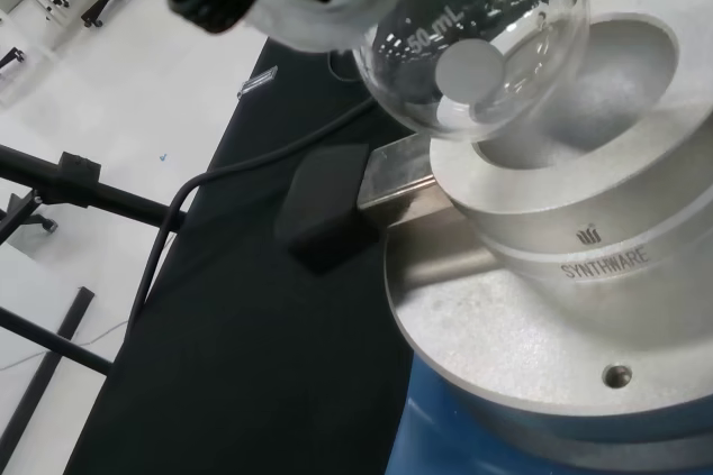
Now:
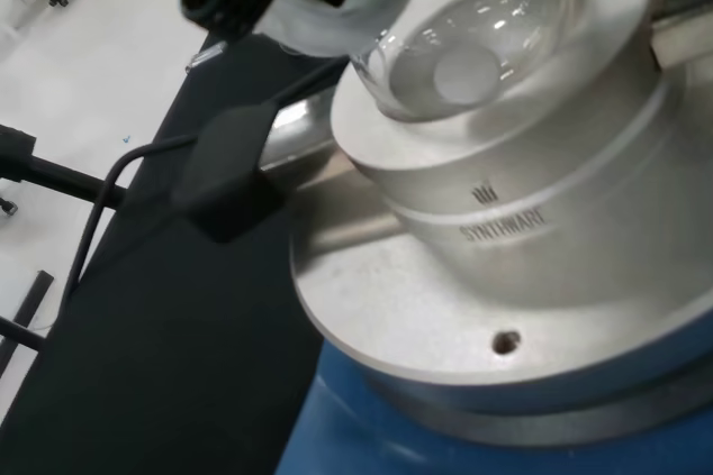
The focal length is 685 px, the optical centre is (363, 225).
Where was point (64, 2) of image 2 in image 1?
[99, 24]
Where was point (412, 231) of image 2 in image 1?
[508, 267]
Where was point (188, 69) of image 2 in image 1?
[240, 95]
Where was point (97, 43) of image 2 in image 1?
[132, 63]
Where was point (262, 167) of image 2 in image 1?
[361, 206]
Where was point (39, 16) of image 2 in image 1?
[75, 37]
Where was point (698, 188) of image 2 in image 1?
out of view
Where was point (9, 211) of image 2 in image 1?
[49, 229]
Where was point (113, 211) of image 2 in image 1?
[174, 235]
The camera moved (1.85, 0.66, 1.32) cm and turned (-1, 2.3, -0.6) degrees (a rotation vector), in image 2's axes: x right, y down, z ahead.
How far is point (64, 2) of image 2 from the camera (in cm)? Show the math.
In image 1: (99, 24)
Lens distortion: small
Corrected for the turn = (99, 24) rotated by (1, -2.3, 0.6) degrees = (68, 5)
Parallax in x = 68 - 64 = 4 px, too small to triangulate
Depth by eye ~ 552.4 cm
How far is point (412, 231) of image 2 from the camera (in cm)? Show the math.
In image 1: (508, 267)
Lens distortion: small
Corrected for the turn = (508, 267) rotated by (1, -2.3, 0.6) degrees = (479, 256)
Parallax in x = 479 - 412 = 67 px
Pixels from centre = 479 - 363 = 116 px
Depth = (focal length * move right - pixels from centre * move ahead) / parallax = (685 * 1.85 - 116 * 1.32) / 67 = (1267.25 - 153.12) / 67 = 1114.13 / 67 = 16.6 cm
